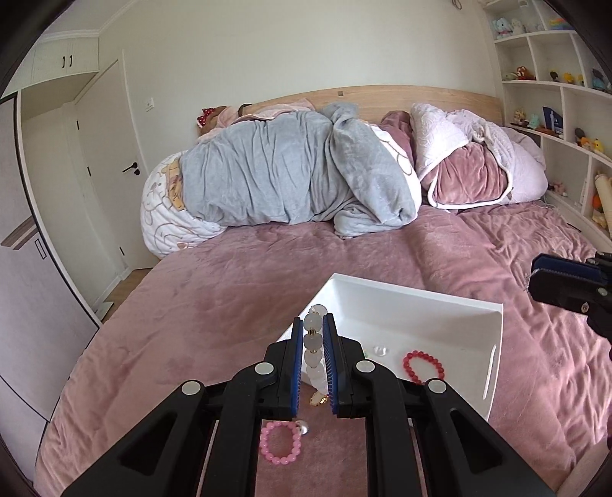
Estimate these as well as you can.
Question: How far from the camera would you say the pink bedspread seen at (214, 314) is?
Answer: 54.0 cm

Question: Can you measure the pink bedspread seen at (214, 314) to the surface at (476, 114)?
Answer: 164.8 cm

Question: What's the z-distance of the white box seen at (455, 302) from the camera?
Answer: 28.3 cm

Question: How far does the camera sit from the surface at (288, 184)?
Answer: 78.9 cm

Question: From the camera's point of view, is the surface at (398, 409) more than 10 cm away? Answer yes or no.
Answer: no

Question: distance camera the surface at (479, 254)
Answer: 49.0 cm

